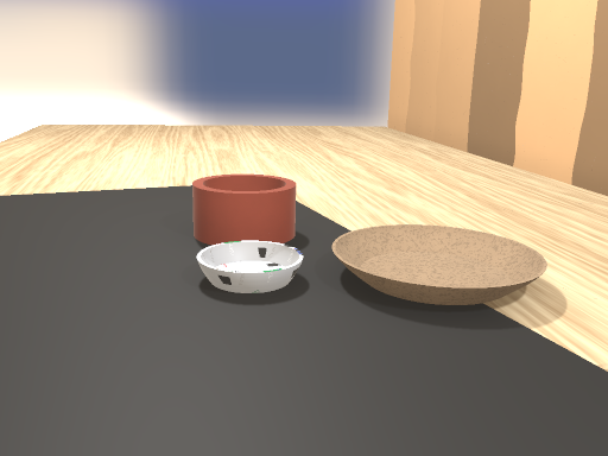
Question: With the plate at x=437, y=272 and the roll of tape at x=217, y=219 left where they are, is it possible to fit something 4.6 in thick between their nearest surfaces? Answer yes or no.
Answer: No

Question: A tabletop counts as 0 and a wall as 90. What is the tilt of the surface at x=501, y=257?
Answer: 40 deg

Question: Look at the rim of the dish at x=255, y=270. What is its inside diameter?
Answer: 2.8 in

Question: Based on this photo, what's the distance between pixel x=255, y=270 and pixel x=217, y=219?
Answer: 3.3 in

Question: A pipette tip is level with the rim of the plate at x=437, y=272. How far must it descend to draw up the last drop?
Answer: 0.7 in

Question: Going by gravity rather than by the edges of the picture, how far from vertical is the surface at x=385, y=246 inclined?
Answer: 51 deg

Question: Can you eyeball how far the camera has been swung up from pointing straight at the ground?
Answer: 75 deg

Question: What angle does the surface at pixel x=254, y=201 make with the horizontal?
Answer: 90 deg

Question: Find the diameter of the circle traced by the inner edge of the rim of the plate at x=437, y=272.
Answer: 5.9 in

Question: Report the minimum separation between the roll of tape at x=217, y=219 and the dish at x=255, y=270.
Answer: 1.5 in

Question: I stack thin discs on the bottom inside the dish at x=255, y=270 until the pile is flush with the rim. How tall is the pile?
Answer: 0.5 in

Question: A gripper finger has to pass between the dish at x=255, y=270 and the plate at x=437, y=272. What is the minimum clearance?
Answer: 0.9 in

